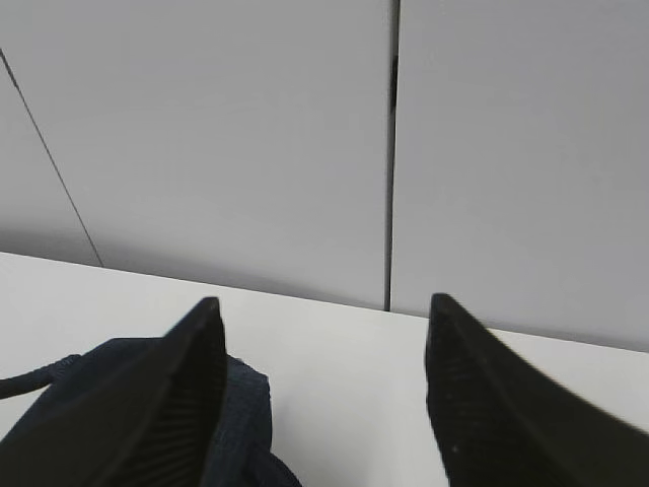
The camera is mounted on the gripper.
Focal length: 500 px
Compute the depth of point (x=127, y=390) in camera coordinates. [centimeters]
Depth: 7.8 cm.
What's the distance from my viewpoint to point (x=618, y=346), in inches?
I'd estimate 19.0 in.
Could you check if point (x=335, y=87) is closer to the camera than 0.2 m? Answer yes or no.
No
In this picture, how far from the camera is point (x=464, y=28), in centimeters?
About 32.8 cm.
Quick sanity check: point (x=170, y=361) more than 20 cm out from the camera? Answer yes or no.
No
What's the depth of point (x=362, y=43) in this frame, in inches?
13.8 in from the camera.
